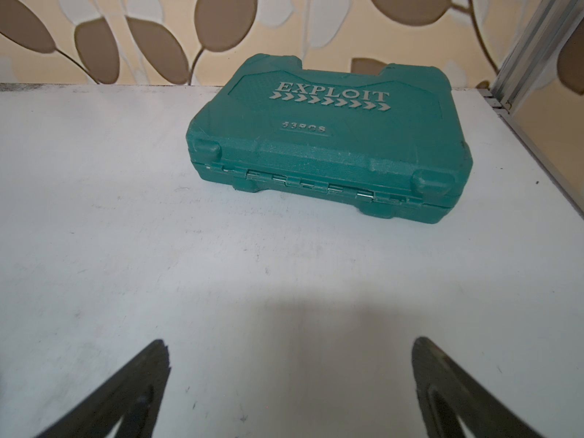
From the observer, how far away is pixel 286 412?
0.14 meters

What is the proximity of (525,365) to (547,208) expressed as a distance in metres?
0.15

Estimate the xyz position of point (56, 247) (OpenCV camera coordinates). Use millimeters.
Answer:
(-206, 23, 209)

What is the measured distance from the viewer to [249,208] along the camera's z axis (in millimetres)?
233

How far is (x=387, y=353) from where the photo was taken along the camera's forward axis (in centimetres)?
15.9

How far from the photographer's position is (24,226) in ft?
0.73

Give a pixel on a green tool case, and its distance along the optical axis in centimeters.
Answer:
[328, 140], 20.4 centimeters

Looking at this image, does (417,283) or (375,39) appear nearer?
(417,283)

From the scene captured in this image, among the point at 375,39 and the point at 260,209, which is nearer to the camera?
the point at 260,209

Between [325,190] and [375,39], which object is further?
[375,39]

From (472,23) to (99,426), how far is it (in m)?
0.52

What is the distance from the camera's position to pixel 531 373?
15.2cm

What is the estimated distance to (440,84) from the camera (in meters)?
0.27

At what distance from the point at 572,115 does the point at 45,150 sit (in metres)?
0.63

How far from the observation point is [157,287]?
0.614 ft

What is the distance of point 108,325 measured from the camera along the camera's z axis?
17.0 centimetres

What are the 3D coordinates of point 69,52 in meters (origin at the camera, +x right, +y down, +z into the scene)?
(-0.359, -0.249, 0.380)

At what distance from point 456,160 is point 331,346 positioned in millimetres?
157
